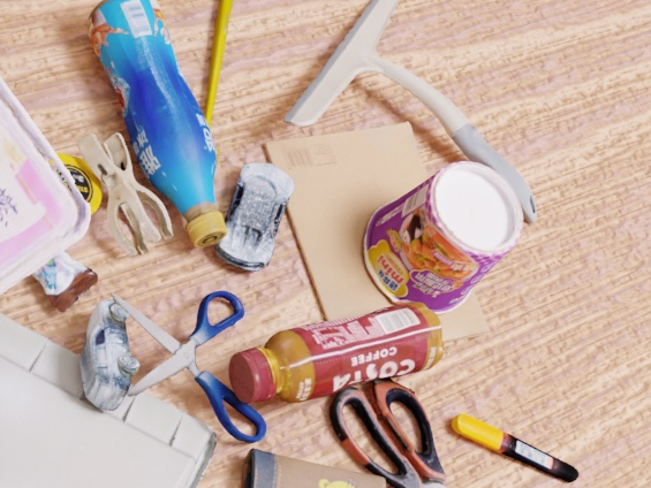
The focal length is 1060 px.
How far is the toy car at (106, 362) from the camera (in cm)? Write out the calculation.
Edge pixels: (122, 307), (98, 410)
Real size ≈ 7.7 cm
Size in pixels = √((122 − 98)² + (410 − 307)²) = 106 px
Depth = focal length × real size / size in pixels = 1060 × 7.7 / 106 = 77.0 cm
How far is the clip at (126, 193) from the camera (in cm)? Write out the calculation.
Edge pixels: (86, 134), (152, 247)
Real size ≈ 10.3 cm
Size in pixels = √((152 − 86)² + (247 − 134)²) = 131 px
Depth = focal length × real size / size in pixels = 1060 × 10.3 / 131 = 83.3 cm
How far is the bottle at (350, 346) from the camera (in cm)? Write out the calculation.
Edge pixels: (230, 381), (441, 328)
Real size ≈ 16.9 cm
Size in pixels = √((441 − 230)² + (381 − 328)²) = 218 px
Depth = focal length × real size / size in pixels = 1060 × 16.9 / 218 = 82.2 cm
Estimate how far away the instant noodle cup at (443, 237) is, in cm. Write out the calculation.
Edge pixels: (375, 284), (514, 193)
Real size ≈ 13.8 cm
Size in pixels = √((514 − 375)² + (284 − 193)²) = 166 px
Depth = focal length × real size / size in pixels = 1060 × 13.8 / 166 = 88.1 cm
